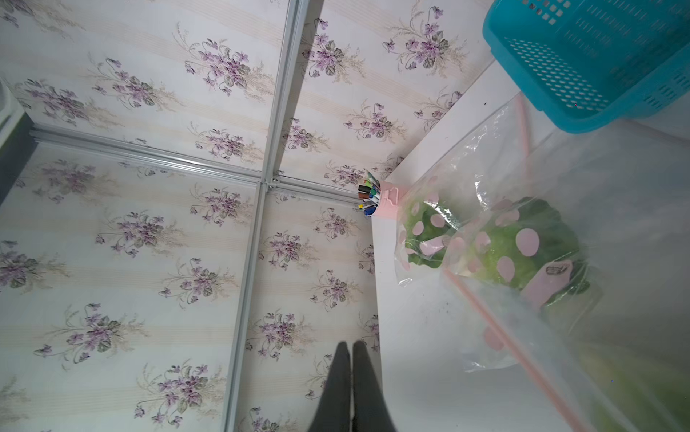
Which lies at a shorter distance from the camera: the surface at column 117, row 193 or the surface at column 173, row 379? Going with the surface at column 173, row 379.
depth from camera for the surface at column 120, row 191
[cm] The depth is 68.3 centimeters.
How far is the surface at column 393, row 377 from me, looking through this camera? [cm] The depth is 63.4 centimeters.
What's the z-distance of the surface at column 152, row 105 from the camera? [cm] 61.2 centimeters or so.
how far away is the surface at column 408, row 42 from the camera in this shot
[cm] That's 50.4 centimeters.
